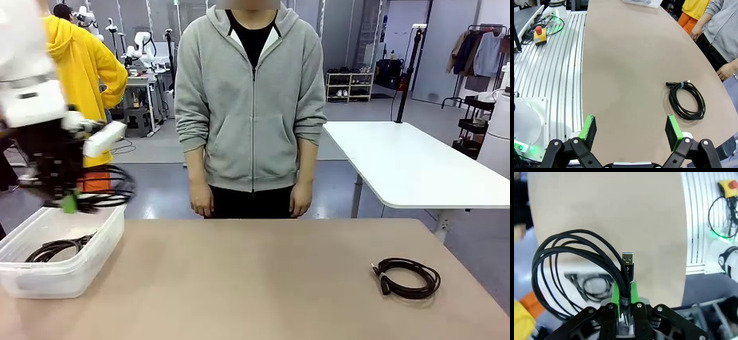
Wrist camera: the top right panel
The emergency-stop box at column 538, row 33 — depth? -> 52.8 cm
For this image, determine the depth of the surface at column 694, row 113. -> 33.2 cm
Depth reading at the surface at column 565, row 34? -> 66.5 cm
